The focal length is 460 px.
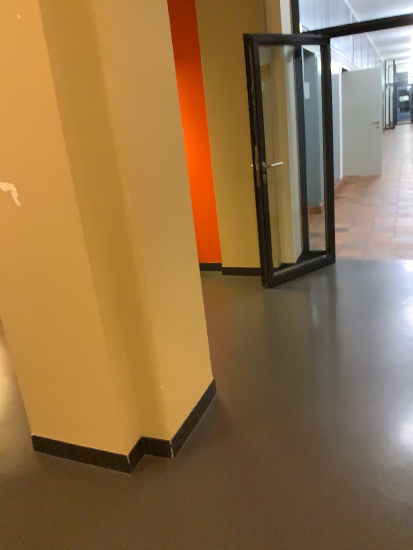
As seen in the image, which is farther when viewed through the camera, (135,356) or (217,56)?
(217,56)

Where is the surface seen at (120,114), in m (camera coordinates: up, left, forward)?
(0.57, 0.31, 1.68)

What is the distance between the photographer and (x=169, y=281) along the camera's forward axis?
2.07 m

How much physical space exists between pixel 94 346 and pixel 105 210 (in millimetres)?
550

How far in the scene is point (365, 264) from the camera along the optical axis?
14.3ft

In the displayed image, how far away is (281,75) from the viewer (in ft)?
12.7

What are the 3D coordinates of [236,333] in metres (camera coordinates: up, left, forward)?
(-0.45, -0.22, 3.23)

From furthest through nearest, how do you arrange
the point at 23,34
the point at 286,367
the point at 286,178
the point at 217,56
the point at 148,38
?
the point at 286,178
the point at 217,56
the point at 286,367
the point at 148,38
the point at 23,34

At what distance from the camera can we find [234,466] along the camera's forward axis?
1.98 meters

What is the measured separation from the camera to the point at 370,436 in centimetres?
207

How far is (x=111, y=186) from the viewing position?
1.76 m

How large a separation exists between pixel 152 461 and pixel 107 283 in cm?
85

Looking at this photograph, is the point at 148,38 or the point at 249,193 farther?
the point at 249,193

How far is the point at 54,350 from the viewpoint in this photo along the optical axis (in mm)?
1976

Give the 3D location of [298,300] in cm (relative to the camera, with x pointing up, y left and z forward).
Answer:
(-25, -74, 366)

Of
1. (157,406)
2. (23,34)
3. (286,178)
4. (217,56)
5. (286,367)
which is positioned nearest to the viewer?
(23,34)

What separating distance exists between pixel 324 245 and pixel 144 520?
10.6 ft

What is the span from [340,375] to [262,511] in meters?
1.03

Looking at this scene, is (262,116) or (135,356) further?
(262,116)

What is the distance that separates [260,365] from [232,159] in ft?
6.74

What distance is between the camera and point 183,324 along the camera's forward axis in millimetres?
2195

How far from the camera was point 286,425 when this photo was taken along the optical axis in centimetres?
221

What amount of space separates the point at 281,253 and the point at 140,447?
8.60 ft
